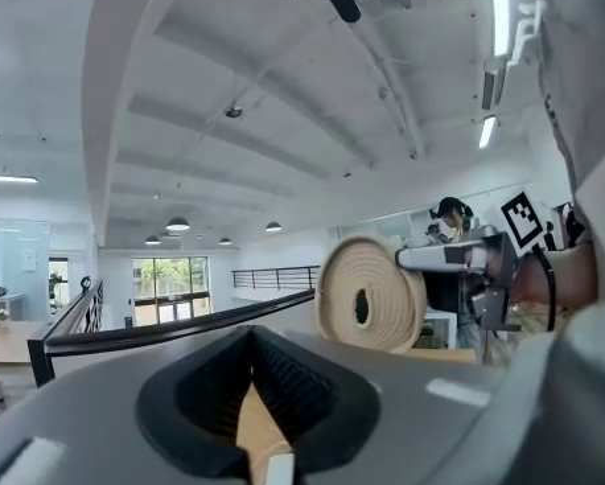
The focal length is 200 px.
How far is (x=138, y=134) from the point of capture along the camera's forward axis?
2.490 m

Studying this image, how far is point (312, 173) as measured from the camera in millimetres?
5606

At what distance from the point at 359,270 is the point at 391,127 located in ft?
15.728

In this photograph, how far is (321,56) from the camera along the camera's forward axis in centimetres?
204.6

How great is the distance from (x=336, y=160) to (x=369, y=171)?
1177 mm

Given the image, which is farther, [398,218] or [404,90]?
[398,218]

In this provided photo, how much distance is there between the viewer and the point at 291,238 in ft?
24.048

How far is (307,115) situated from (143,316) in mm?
8383

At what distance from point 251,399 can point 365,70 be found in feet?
11.408

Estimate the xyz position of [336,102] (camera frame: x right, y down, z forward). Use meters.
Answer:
(0.668, -2.339, 3.020)

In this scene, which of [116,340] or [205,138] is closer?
[116,340]

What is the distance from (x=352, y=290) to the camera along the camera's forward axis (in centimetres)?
29.6

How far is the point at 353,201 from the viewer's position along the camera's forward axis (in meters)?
6.222

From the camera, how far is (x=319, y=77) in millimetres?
2407

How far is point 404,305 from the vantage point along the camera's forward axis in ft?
0.821

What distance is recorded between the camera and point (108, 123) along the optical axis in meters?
0.741

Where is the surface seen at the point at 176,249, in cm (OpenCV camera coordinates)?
(-475.7, 29.5, 660.8)

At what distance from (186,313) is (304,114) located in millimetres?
8049

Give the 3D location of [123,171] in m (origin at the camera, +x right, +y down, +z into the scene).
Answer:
(-3.970, -1.644, 3.205)

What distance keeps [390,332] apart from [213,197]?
6520 mm

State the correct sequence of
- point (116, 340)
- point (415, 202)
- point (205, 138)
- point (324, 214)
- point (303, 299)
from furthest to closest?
1. point (324, 214)
2. point (415, 202)
3. point (205, 138)
4. point (303, 299)
5. point (116, 340)

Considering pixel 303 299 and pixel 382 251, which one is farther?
pixel 303 299

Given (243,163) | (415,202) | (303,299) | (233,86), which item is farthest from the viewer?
(415,202)
